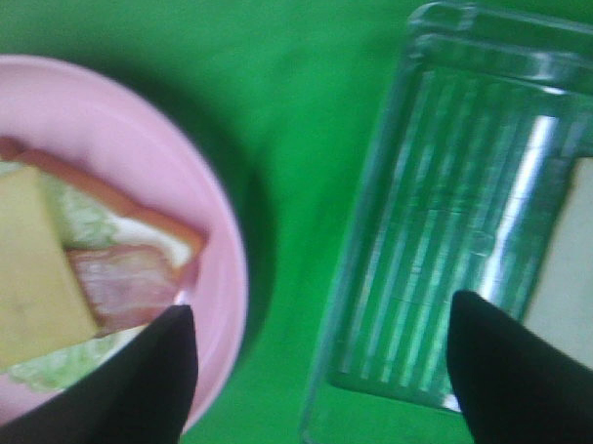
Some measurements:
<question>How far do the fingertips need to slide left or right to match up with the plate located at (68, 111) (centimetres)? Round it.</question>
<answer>left: 12 centimetres</answer>
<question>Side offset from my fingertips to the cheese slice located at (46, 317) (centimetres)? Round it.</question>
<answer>left: 13 centimetres</answer>
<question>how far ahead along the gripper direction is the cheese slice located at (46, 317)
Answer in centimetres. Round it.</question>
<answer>10 centimetres</answer>
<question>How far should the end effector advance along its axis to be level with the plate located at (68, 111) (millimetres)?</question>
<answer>141 millimetres</answer>
